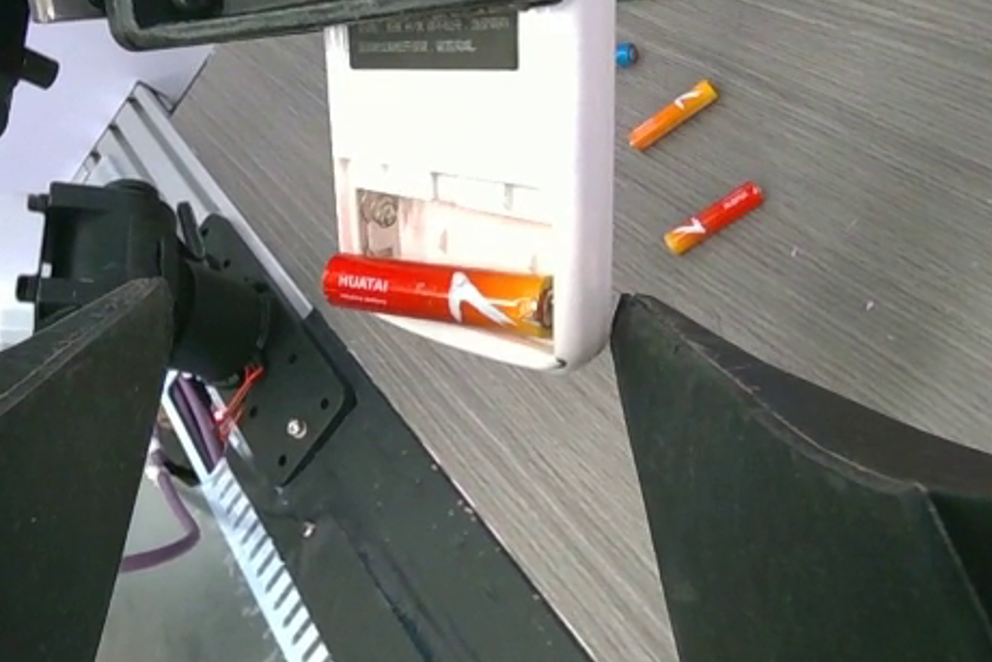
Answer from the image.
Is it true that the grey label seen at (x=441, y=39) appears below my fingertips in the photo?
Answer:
No
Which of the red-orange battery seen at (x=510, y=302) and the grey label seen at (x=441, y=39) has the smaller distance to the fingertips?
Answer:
Nearer: the red-orange battery
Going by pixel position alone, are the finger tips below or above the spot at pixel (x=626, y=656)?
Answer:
Above
